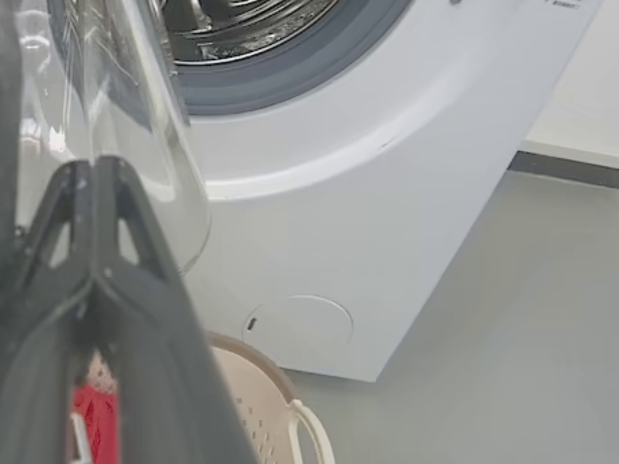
does the point at column 497, row 217 sit further than 500 mm away from the lens
(yes/no)
Answer:
Yes
How far away from the viewer does the point at column 612, row 295 sit in millimetres?
Answer:
About 1200 mm from the camera.
Work out how far the point at column 452, row 334 is from the camera's viewpoint. Give it in millimetres.
Answer:
Around 1007 mm.
